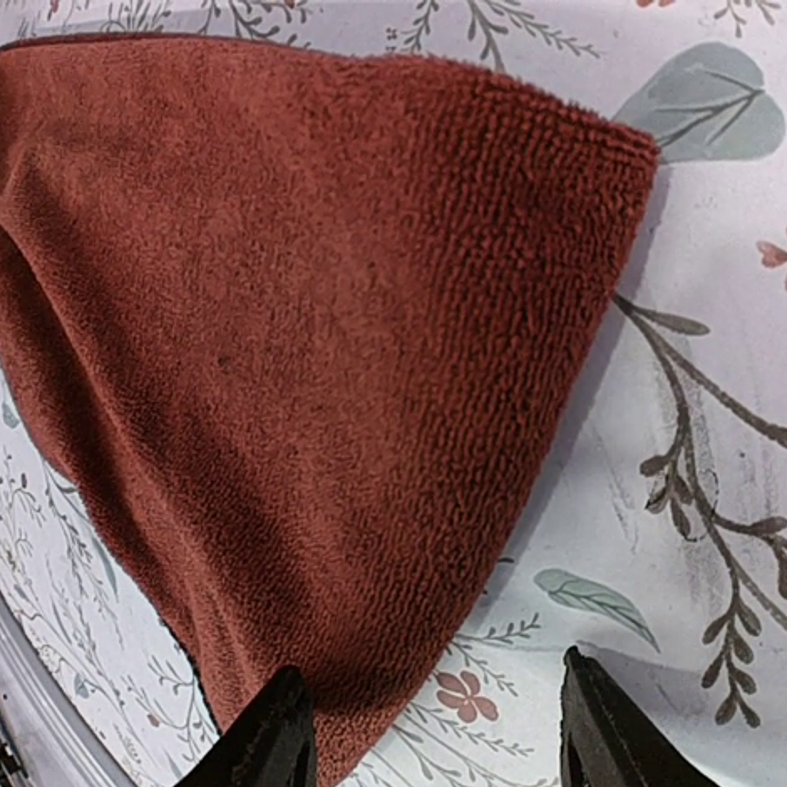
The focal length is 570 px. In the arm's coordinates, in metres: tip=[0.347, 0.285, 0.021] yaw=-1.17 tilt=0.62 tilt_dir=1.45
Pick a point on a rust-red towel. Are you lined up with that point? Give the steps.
Rust-red towel: pixel (290, 292)
Going straight down, the gripper lands at: (473, 652)
Offset right in the picture ≈ -0.029 m
Offset up in the picture ≈ 0.070 m
Picture right, in the arm's axes = (cos(yaw), sin(yaw)) = (cos(-1.17), sin(-1.17)) = (0.390, -0.921)
Picture up, in the arm's axes = (-sin(yaw), cos(yaw)) = (0.921, 0.390)
Move = offset right × picture right + offset up × picture up = -0.029 × (0.390, -0.921) + 0.070 × (0.921, 0.390) = (0.053, 0.054) m
New position = tip + move = (0.347, 0.285) + (0.053, 0.054) = (0.400, 0.339) m
Length of the move = √(0.053² + 0.054²) = 0.076 m
Lined up (within 0.02 m)? 0.076 ≥ 0.02, so no
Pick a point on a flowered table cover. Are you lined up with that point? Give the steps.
Flowered table cover: pixel (740, 531)
Going straight down, the gripper lands at: (473, 652)
Offset right in the picture ≈ 0.046 m
Offset up in the picture ≈ 0.032 m
Picture right, in the arm's axes = (cos(yaw), sin(yaw)) = (cos(-1.17), sin(-1.17)) = (0.390, -0.921)
Picture up, in the arm's axes = (-sin(yaw), cos(yaw)) = (0.921, 0.390)
Move = offset right × picture right + offset up × picture up = 0.046 × (0.390, -0.921) + 0.032 × (0.921, 0.390) = (0.047, -0.030) m
New position = tip + move = (0.347, 0.285) + (0.047, -0.030) = (0.394, 0.255) m
Length of the move = √(0.047² + (-0.030)²) = 0.056 m
Lined up (within 0.02 m)? 0.056 ≥ 0.02, so no
